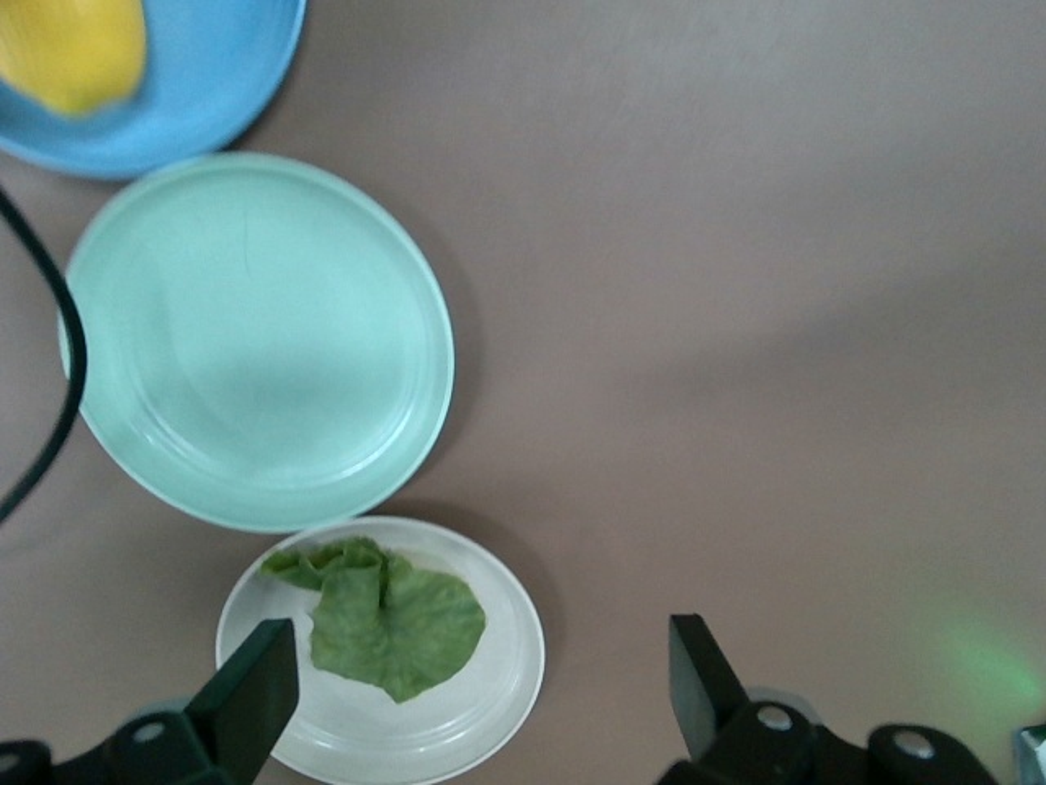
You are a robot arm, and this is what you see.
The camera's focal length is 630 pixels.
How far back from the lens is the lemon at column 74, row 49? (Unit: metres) 0.283 m
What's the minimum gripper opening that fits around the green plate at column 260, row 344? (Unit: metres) 0.191 m
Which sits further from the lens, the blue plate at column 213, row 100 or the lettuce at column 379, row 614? the lettuce
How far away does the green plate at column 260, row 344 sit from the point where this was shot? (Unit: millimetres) 341 mm
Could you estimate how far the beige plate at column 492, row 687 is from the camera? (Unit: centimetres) 40.7 cm
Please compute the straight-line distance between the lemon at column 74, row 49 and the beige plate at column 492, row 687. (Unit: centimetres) 40.9 cm
